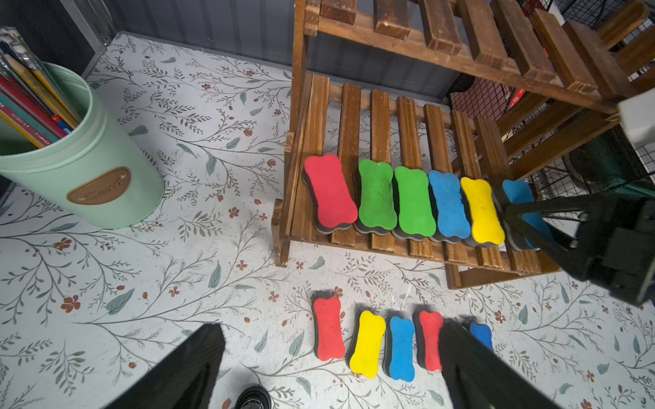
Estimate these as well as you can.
1. Should the hand be moved left or right to match up with the green pencil cup near x=92, y=172?
Easy: left.
2. What's the move from fingertips to the yellow eraser near x=362, y=364, per gripper axis? Give it in inches.
1.8 inches right, 8.6 inches down and 4.5 inches forward in the gripper frame.
3. find the forward offset of the red eraser near x=331, y=348 from the fingertips along the gripper's axis
Give it in inches.
Approx. 4.8 inches.
4. Along the approach direction, how far must the gripper still advance to reach the green pencil cup near x=92, y=172? Give it in inches.
6.2 inches along the approach axis.
5. Please tell me how far I should go up or down in the gripper frame to center on the blue eraser near x=401, y=367. Give it in inches.
That's 9.0 inches down, gripper frame.
6. Tell me how much farther the gripper must advance to line up with the blue eraser near x=401, y=367. Give it in inches.
Something like 4.6 inches.
